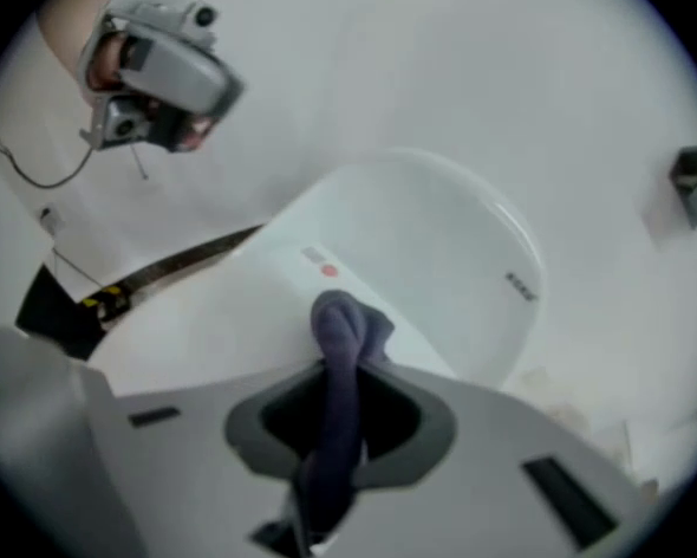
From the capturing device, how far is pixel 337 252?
10.42 inches

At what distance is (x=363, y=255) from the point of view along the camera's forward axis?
27.3 centimetres

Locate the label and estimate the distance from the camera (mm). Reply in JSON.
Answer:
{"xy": [323, 264], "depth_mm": 228}

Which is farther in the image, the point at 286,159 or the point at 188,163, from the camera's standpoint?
the point at 286,159

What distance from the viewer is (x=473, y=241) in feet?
0.65

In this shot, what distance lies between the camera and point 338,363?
0.339 feet

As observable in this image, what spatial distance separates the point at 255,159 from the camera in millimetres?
527

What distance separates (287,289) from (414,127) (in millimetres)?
555

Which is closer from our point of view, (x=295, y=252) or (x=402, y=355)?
(x=402, y=355)

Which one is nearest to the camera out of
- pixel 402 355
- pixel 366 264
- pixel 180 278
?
pixel 402 355

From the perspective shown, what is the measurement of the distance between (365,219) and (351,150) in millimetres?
465

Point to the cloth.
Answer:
[338, 329]

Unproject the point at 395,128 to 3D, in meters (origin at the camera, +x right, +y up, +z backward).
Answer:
(0.145, 0.451, -0.432)

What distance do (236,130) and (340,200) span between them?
0.52 meters

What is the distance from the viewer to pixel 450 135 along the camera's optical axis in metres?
0.35

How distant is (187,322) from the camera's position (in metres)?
0.14

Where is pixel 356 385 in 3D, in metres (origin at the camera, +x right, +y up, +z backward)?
(0.005, -0.067, -0.102)

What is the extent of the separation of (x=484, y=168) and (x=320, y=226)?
44.0cm

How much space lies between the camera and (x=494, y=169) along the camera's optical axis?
0.33 m
